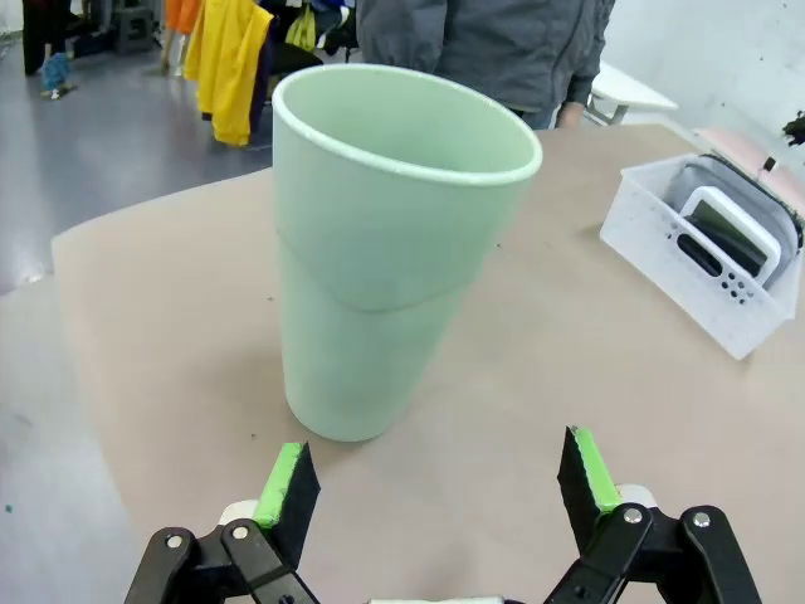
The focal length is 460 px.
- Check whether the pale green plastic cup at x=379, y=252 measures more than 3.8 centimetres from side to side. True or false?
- True
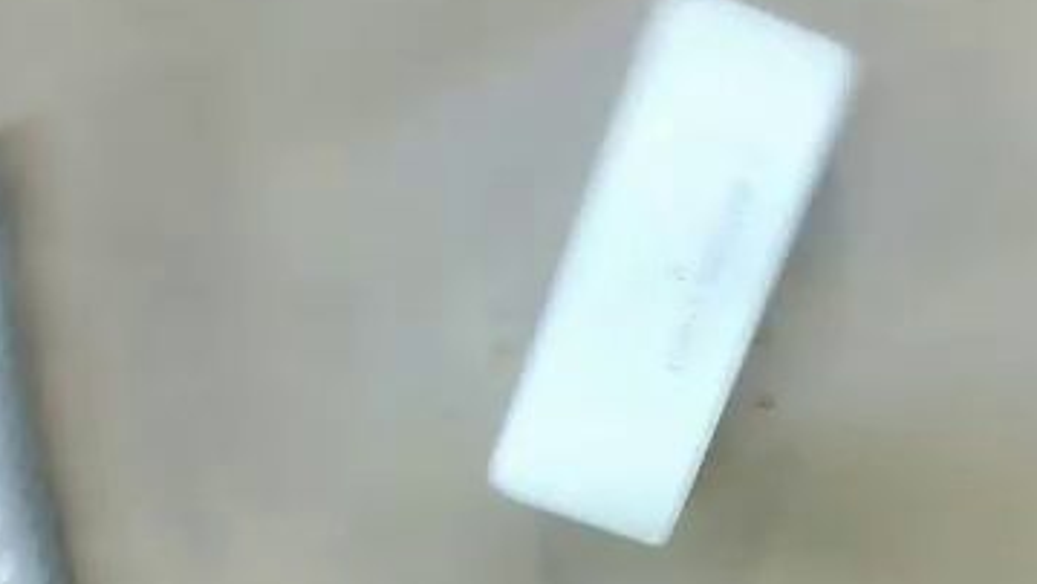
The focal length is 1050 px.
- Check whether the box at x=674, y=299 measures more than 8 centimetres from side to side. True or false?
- False
